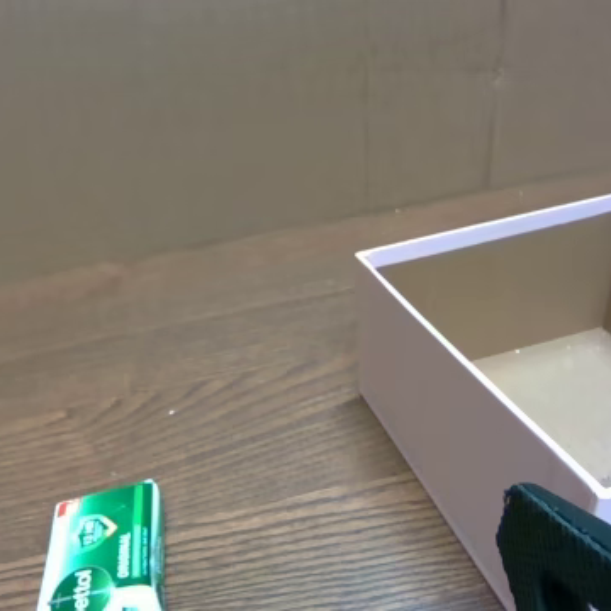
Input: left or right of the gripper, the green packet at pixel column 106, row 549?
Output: Left, as far as I can tell.
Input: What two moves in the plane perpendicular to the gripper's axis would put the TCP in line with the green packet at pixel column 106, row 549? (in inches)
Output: The gripper should go 2.4 in to the left and 5.6 in down.
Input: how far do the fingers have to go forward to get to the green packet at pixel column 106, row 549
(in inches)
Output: Approximately 4.3 in.
